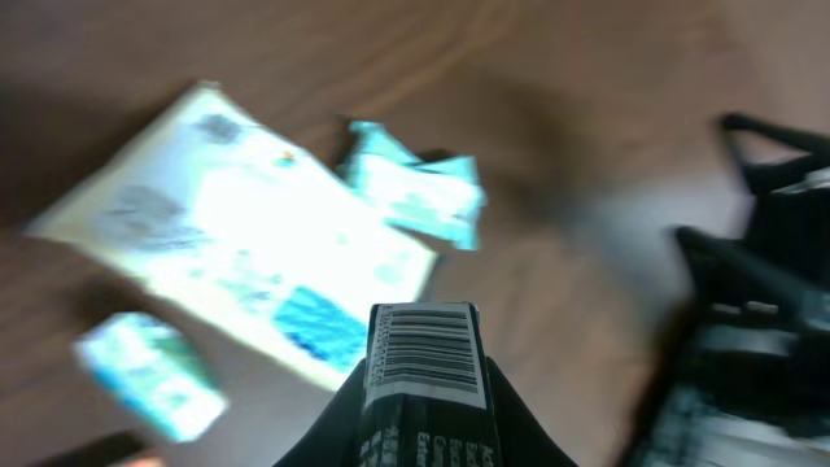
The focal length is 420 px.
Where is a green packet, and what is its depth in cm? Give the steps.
Pixel: (136, 356)
Edge pixels: (104, 323), (208, 428)
Size in pixels = √((208 - 104)² + (428 - 323)²) = 148 px
Physical size ≈ 7.5 cm
Depth = focal length · physical size / size in pixels = 420 · 7.5 / 148 = 21.3 cm
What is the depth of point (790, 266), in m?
0.26
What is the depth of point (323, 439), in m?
0.06
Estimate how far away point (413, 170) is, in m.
0.32
